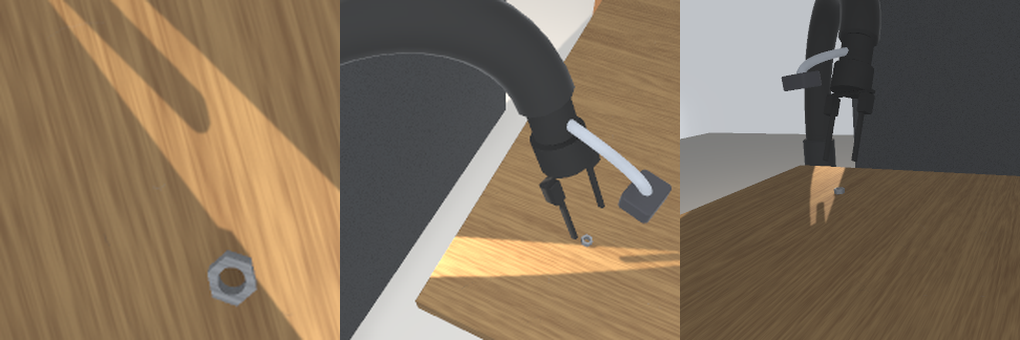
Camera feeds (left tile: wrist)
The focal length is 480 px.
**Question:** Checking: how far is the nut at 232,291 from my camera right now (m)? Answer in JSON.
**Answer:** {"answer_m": 0.18}

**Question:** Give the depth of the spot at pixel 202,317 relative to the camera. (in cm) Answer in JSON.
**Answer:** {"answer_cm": 19}

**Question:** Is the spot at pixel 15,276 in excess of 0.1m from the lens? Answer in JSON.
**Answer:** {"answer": true}

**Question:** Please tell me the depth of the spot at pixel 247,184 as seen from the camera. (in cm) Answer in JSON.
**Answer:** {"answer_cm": 18}

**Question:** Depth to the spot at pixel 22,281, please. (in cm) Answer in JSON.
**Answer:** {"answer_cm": 20}

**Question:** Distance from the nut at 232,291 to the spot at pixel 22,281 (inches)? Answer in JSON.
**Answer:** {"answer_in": 3}

